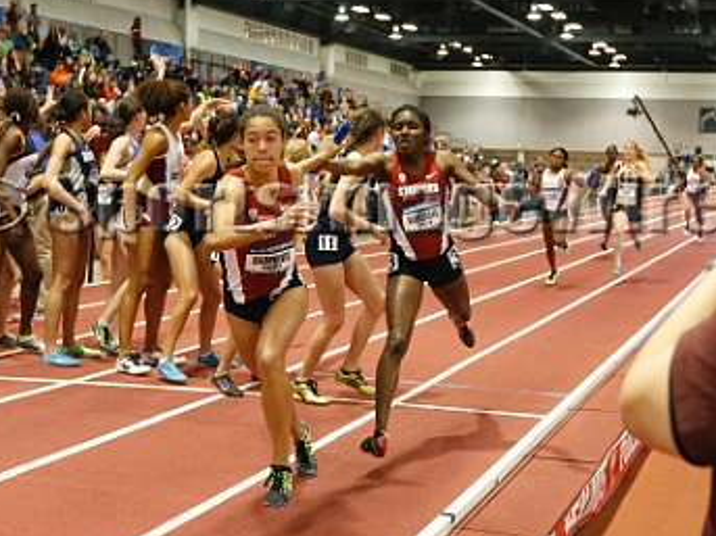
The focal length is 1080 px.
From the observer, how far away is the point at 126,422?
735 centimetres

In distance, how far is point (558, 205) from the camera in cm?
1764

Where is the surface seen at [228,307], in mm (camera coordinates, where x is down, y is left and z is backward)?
(212, 696, -5946)

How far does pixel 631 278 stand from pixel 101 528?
12726 millimetres

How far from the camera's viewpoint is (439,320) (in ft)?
38.0

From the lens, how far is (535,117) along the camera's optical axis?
56.6m

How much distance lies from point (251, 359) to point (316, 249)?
6.17ft

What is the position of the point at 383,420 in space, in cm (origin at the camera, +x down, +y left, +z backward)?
(88, -15, -632)

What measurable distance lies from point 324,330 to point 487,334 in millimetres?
3328

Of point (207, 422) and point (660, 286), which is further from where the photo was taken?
point (660, 286)

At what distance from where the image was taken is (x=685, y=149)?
53.6m

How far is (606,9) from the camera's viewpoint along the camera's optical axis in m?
37.1

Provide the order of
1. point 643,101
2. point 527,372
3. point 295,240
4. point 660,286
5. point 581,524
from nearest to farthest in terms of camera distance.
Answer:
point 581,524, point 295,240, point 527,372, point 660,286, point 643,101

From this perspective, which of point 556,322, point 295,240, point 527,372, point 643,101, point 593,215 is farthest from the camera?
point 643,101

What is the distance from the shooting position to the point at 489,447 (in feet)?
22.2

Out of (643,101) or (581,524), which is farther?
(643,101)

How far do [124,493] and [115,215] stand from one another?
14.7 ft

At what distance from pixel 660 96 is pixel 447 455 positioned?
167 feet

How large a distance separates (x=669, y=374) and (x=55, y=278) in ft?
27.3

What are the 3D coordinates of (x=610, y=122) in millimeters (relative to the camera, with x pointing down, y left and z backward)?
(-7568, -13095, -55027)

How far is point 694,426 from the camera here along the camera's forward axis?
1219mm

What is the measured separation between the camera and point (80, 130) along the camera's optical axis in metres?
9.26

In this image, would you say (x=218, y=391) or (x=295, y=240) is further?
(x=218, y=391)
